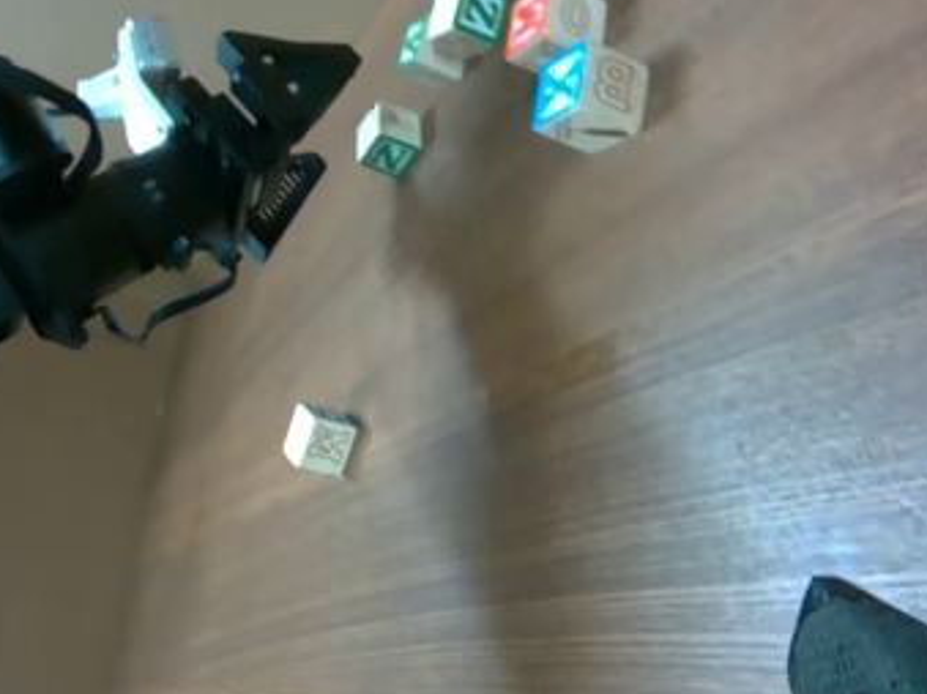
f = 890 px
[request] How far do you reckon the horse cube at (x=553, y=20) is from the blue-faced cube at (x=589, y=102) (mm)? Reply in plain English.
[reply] Approximately 62 mm.
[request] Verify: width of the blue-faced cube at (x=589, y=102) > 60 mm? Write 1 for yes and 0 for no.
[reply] 0
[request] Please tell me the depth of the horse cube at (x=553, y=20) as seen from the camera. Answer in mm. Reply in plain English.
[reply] Looks like 371 mm.
